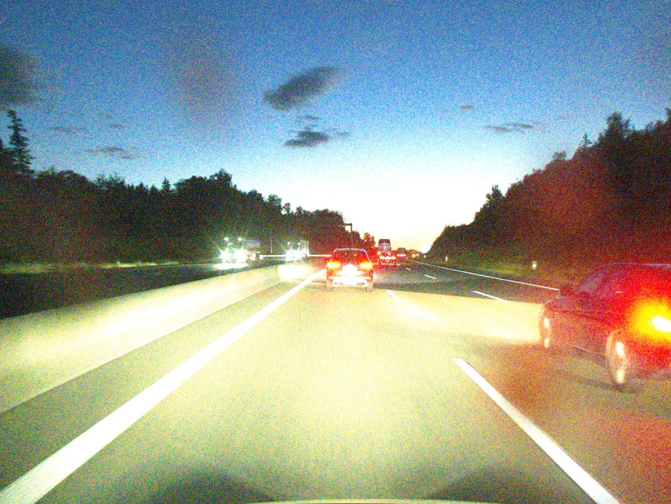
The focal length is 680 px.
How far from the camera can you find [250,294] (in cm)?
2239

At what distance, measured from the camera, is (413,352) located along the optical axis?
10434 millimetres

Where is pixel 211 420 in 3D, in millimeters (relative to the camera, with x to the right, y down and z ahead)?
(-1138, 1467, 6219)

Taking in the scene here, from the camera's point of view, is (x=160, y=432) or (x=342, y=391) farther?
(x=342, y=391)

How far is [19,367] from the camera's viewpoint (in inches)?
272

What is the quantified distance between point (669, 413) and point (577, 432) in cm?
138

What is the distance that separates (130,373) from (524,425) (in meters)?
4.81

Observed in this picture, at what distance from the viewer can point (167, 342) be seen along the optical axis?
11204 mm

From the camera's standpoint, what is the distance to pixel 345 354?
1020 centimetres

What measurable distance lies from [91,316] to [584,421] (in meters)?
6.17

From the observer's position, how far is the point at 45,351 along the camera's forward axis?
756 cm

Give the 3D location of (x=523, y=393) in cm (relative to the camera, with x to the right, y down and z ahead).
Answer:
(210, 150, 753)

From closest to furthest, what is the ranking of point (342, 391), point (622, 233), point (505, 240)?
point (342, 391)
point (622, 233)
point (505, 240)

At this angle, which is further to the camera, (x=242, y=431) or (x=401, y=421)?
(x=401, y=421)

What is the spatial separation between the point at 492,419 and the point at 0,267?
167 feet

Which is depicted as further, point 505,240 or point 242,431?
point 505,240

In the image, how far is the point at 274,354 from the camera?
10085 mm

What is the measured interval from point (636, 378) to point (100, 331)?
6780 millimetres

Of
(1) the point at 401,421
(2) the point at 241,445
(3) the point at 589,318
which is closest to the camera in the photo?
(2) the point at 241,445

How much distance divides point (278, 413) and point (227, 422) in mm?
562

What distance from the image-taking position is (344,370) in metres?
8.75

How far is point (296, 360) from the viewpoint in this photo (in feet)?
31.6

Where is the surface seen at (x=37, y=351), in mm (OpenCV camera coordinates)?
(-3225, 1031, 7401)
